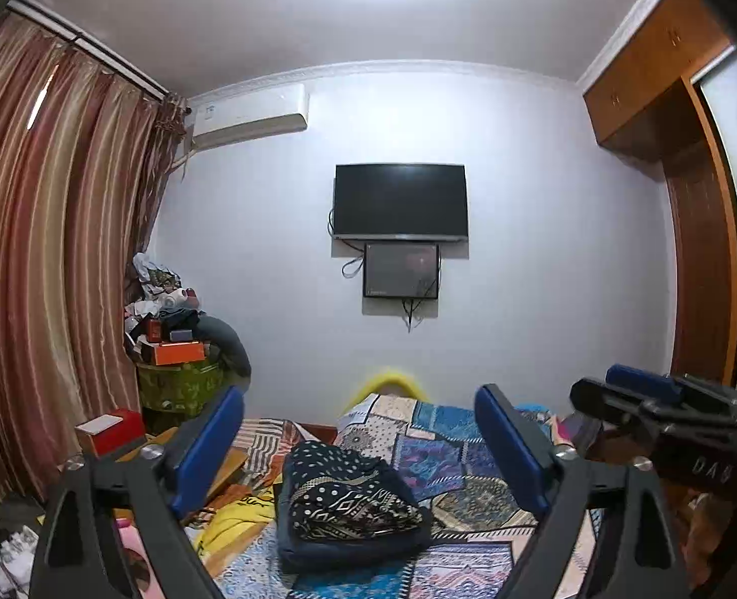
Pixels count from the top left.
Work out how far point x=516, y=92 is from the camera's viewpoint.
Approx. 1.57 m.

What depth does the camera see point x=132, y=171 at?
Approx. 1.45 m.

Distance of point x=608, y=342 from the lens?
Approx. 1.55 m.

